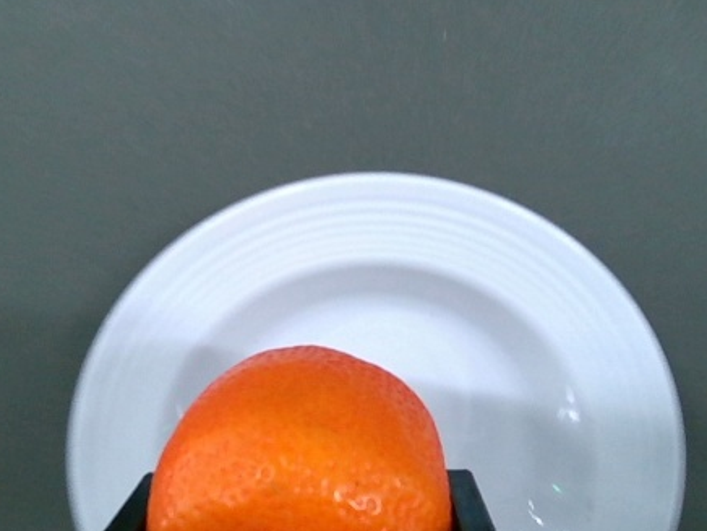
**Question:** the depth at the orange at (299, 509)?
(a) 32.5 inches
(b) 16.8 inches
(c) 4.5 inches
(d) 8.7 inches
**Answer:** (c)

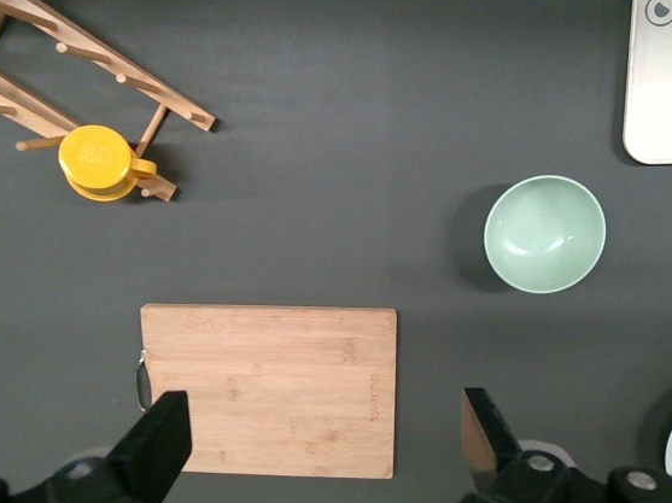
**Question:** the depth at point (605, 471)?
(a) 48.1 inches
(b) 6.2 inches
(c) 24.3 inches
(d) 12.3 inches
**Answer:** (c)

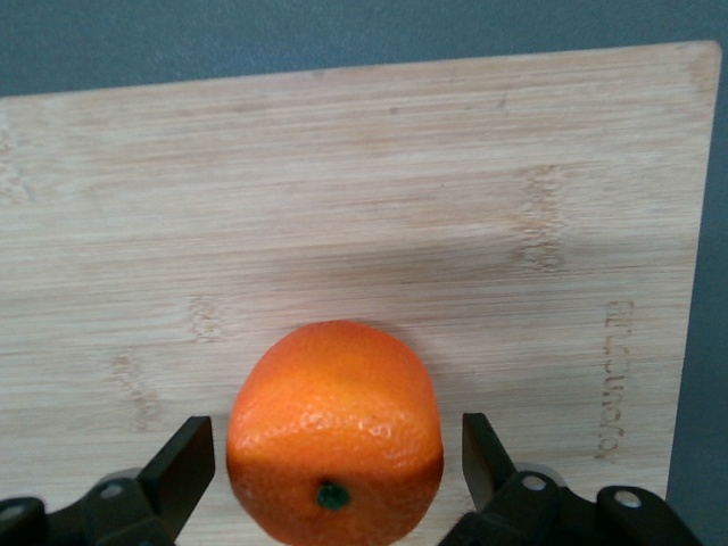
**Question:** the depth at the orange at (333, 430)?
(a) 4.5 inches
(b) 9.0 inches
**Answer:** (a)

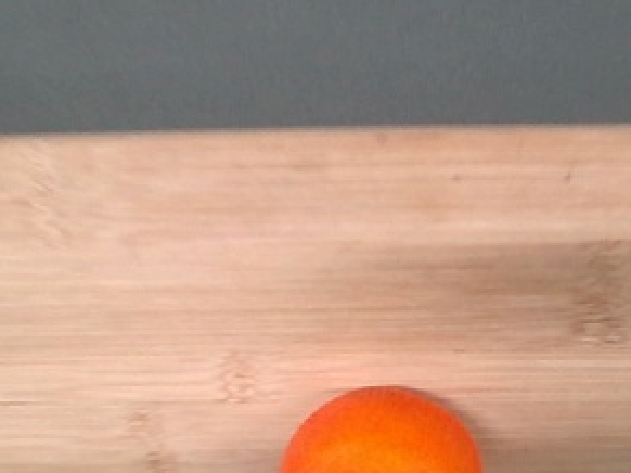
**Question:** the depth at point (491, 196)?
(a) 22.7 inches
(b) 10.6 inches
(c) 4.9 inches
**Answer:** (b)

